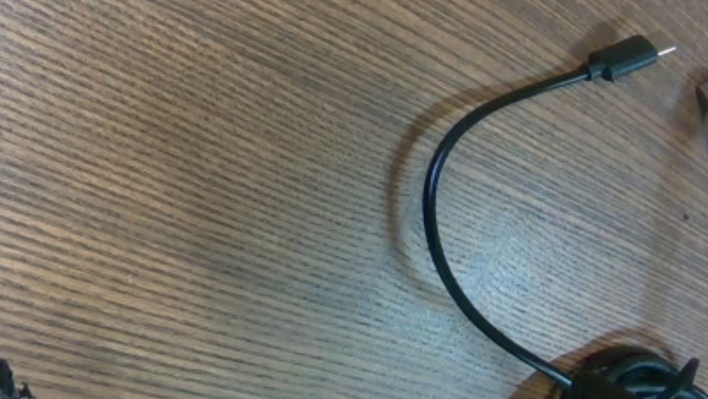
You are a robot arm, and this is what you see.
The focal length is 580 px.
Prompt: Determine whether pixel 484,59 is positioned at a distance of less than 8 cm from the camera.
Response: No

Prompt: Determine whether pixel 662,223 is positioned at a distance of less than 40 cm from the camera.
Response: Yes

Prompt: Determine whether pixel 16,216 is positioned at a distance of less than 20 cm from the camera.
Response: Yes

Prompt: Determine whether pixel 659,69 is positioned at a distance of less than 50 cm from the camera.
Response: Yes

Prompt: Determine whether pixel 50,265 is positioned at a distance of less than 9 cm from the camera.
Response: No

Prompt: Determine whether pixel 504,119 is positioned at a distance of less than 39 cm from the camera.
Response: Yes

